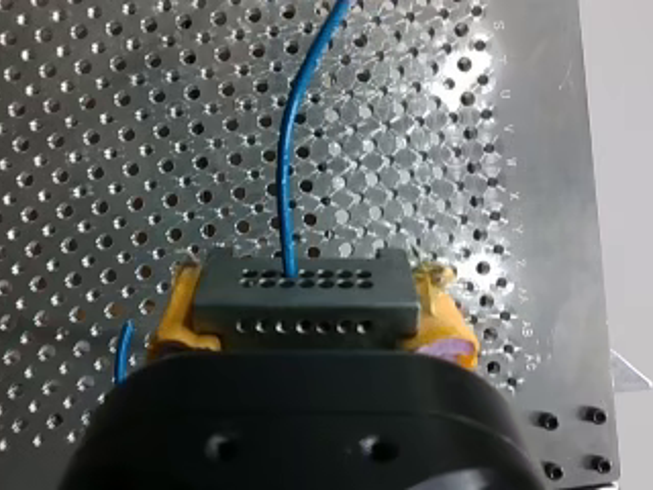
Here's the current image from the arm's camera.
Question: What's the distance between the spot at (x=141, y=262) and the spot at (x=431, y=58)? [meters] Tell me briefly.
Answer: From the spot at (x=141, y=262) to the spot at (x=431, y=58) it is 0.209 m.

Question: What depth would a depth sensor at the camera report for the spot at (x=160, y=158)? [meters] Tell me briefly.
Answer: The estimated depth of the spot at (x=160, y=158) from the camera is 0.354 m.

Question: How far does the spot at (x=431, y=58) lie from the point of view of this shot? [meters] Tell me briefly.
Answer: The range from the camera to the spot at (x=431, y=58) is 0.367 m.

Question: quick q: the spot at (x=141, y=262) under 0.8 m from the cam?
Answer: Yes

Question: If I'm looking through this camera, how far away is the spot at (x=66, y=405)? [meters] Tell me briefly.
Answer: From the lens, the spot at (x=66, y=405) is about 0.353 m away.

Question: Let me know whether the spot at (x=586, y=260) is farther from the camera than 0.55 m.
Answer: No

